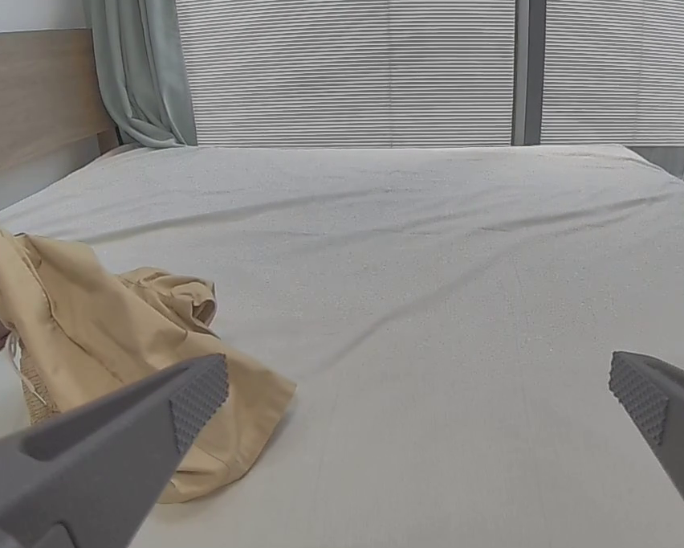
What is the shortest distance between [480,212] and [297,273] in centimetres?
42.6

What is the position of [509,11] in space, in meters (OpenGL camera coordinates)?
(0.596, 0.929, -1.213)

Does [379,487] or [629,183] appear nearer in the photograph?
[379,487]

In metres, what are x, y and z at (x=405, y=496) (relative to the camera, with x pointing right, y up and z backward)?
(0.051, -0.208, -0.380)

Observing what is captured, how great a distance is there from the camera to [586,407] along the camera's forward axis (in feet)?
1.368

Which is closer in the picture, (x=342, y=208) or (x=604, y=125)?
(x=342, y=208)

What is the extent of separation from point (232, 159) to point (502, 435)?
1.225 metres

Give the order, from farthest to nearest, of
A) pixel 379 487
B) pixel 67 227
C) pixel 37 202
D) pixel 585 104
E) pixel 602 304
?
pixel 585 104, pixel 37 202, pixel 67 227, pixel 602 304, pixel 379 487

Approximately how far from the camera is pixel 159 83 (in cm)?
139.4

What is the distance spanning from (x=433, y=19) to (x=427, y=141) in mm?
468

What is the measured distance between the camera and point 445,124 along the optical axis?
1.468m

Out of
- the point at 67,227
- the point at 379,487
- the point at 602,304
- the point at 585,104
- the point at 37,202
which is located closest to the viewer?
the point at 379,487

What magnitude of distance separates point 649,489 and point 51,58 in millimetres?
1756

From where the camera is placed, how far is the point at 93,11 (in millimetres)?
1219

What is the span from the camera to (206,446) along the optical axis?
0.409 m

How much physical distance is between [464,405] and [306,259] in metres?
0.408

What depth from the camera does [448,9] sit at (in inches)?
49.13

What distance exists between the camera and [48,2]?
3.592ft

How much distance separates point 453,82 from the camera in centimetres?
138.3

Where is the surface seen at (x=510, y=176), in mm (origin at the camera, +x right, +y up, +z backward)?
(466, 256, -1065)

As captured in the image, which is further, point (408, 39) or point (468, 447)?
point (408, 39)

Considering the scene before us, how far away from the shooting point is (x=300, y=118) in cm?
153.0

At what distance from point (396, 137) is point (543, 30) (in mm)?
678
